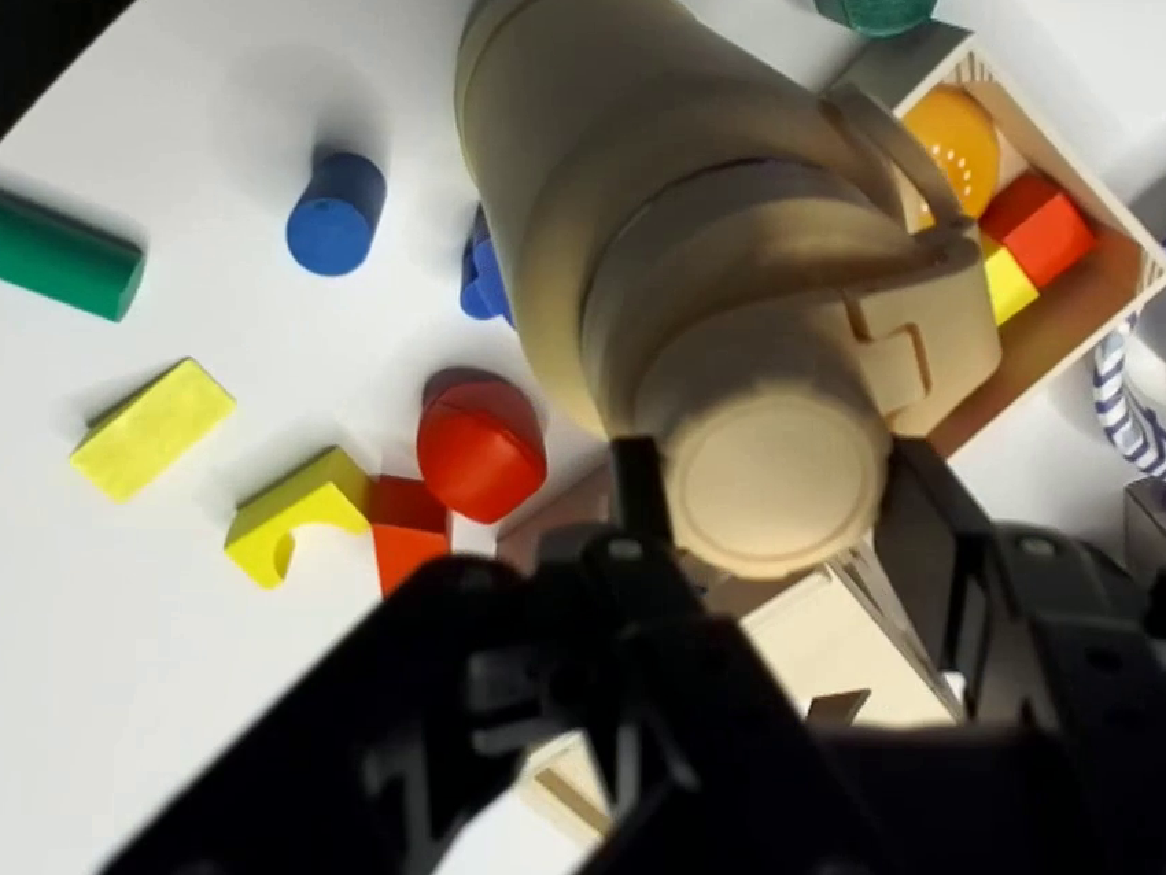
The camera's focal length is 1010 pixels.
In camera directions, the green cylinder at (50, 255) must be moved to the blue cylinder at (336, 216) by 0.120 m right, 0.009 m up and 0.037 m back.
Compared with the beige bottle at (604, 125), the yellow arch at (294, 510) is, in distance from the camera, farther.
The red block at (482, 450), when compared with the yellow block at (154, 429) in the photo, sits on the right.
The horizontal direction the blue cylinder at (336, 216) must move in the image to reach the beige bottle at (604, 125) is right.
